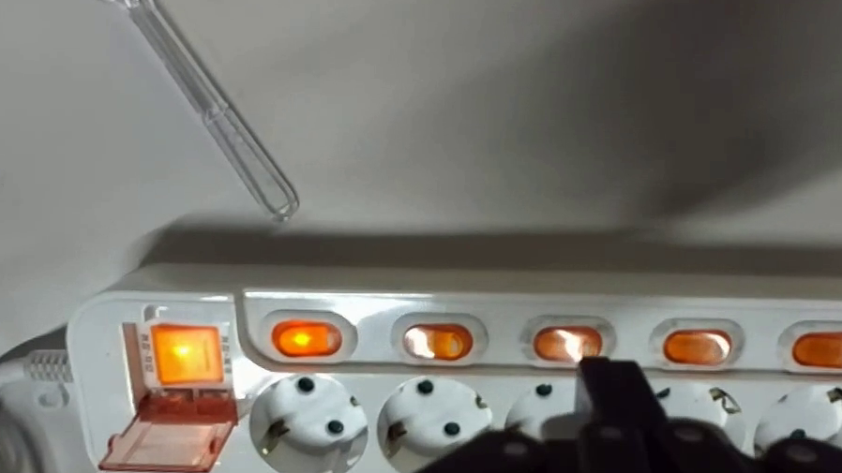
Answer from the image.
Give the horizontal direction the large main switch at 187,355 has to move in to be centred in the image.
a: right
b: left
a
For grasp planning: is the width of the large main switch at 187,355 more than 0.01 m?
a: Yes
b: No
a
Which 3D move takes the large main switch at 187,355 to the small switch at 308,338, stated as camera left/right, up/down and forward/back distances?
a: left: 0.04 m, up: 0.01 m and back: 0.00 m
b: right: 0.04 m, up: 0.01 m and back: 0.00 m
b
